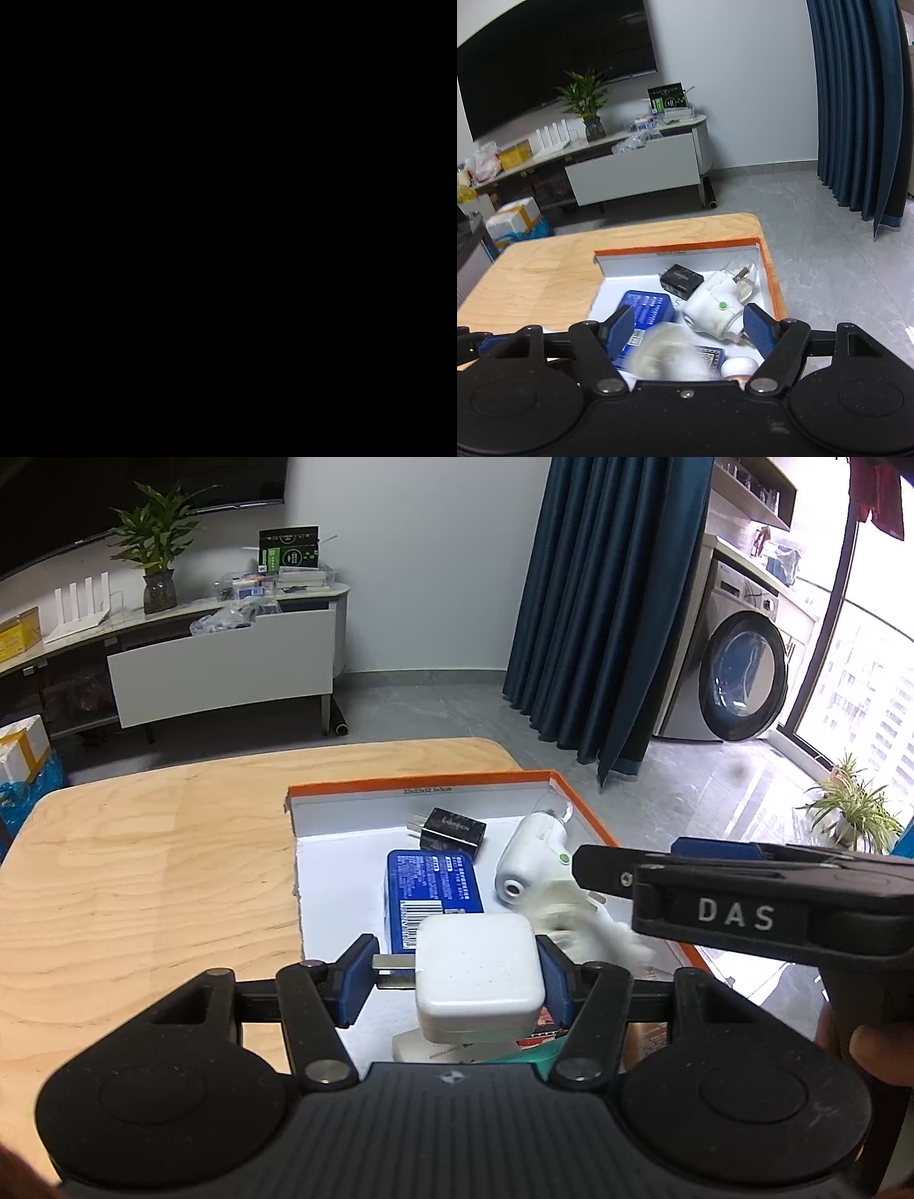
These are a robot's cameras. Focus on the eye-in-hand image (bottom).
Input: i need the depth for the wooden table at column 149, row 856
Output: approx. 292 mm
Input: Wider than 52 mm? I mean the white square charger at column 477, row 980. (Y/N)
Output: N
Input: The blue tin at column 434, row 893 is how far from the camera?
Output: approx. 258 mm
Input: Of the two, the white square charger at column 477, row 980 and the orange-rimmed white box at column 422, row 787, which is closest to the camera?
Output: the white square charger
